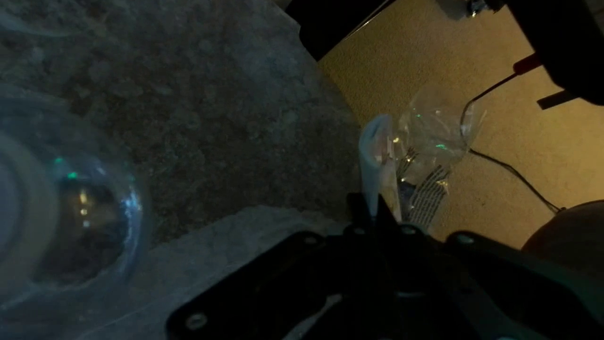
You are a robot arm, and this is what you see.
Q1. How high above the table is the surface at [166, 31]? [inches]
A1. 0.0 inches.

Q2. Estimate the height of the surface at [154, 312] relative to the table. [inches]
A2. 0.9 inches.

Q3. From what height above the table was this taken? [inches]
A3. 10.0 inches.

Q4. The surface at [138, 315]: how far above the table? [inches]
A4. 0.9 inches.

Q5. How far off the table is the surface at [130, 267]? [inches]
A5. 0.7 inches.

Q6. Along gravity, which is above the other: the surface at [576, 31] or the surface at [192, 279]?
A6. The surface at [576, 31].

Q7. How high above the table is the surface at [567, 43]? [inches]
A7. 4.0 inches.

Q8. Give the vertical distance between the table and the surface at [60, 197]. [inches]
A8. 0.8 inches.

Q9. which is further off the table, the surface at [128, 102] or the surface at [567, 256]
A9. The surface at [567, 256].

